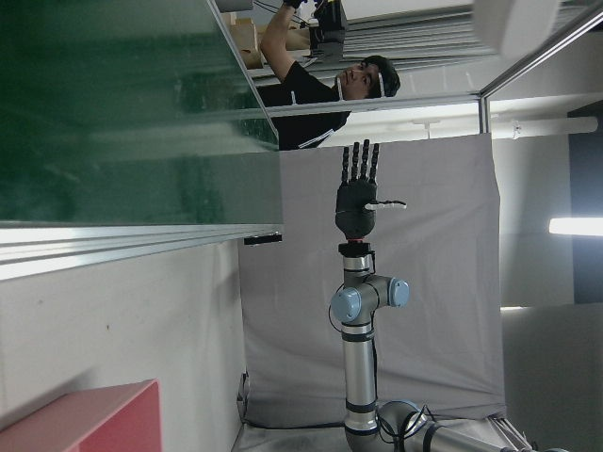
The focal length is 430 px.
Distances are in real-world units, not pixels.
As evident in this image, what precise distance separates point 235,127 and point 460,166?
112.4cm

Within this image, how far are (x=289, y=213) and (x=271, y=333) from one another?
0.445 metres

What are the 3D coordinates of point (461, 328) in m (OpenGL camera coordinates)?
(0.565, -0.366, -1.553)

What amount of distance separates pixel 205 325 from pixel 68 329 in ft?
1.995

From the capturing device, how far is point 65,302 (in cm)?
52.4

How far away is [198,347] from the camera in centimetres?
104.4

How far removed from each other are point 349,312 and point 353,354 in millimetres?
125

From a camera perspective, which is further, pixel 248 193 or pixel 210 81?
pixel 248 193

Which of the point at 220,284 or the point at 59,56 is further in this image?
the point at 220,284

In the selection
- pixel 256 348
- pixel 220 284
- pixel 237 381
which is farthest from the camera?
pixel 256 348

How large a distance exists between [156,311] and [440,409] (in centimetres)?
118.0

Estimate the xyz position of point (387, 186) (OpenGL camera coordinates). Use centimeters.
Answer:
(30.2, 13.9, -155.3)

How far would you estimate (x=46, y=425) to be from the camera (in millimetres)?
411

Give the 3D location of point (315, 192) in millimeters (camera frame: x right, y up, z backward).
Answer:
(43, 119, -1564)

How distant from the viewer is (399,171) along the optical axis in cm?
155.0

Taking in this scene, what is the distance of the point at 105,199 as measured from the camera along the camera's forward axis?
0.737 ft

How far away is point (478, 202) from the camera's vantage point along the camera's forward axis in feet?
5.060

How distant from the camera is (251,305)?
1.590 meters

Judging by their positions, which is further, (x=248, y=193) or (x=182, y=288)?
(x=182, y=288)

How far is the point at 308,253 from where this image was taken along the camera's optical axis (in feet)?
5.153

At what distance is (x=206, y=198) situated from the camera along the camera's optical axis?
438 millimetres

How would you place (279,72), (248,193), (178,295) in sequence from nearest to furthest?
(248,193) < (178,295) < (279,72)

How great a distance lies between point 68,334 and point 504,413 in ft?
5.031
